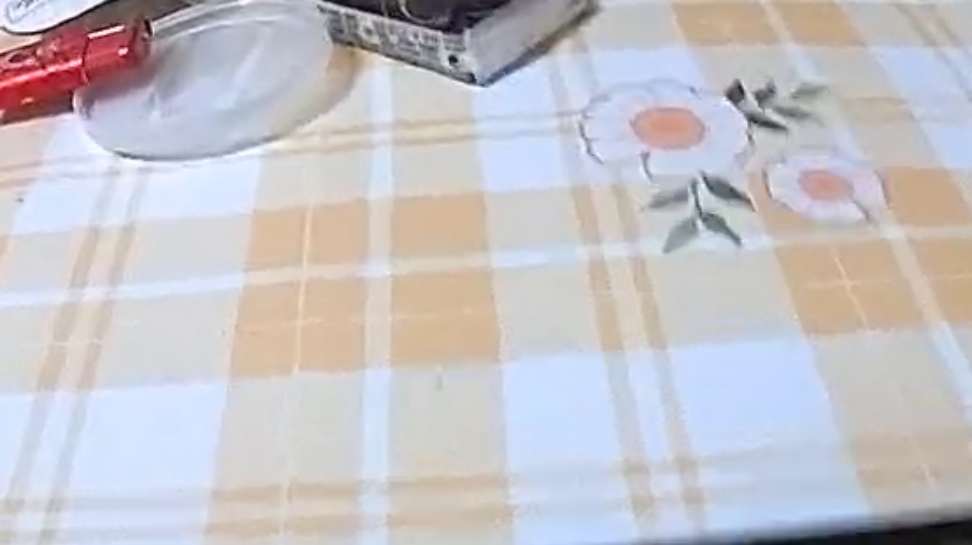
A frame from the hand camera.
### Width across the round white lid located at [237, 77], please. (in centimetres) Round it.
7 centimetres.

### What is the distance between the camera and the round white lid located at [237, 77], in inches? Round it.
10 inches.

